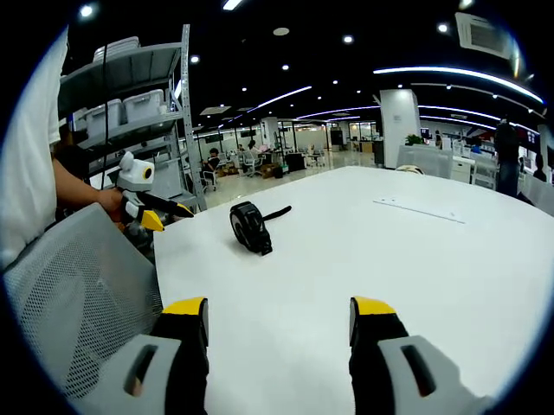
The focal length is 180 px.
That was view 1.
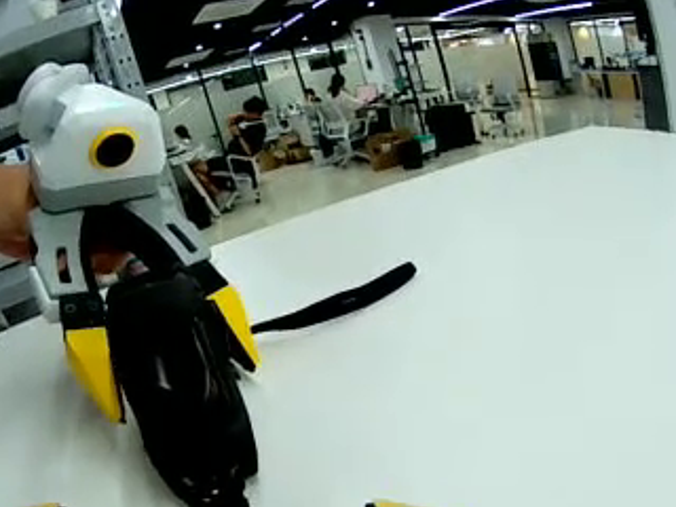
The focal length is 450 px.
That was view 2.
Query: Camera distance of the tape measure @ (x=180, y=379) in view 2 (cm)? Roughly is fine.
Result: 15
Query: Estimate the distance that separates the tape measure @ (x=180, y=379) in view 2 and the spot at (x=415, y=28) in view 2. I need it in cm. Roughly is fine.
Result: 633
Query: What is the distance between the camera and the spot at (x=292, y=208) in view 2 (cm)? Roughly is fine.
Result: 378
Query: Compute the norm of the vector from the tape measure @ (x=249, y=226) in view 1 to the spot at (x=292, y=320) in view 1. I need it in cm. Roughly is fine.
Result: 18
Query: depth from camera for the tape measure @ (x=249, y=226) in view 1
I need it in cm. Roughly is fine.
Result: 32
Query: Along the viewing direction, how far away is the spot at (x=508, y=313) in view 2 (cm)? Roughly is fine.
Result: 25
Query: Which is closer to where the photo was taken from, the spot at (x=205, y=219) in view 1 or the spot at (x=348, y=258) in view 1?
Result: spot at (x=348, y=258) in view 1
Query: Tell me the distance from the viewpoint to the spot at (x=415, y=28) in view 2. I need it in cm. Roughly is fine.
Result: 554
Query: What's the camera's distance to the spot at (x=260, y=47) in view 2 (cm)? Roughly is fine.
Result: 552
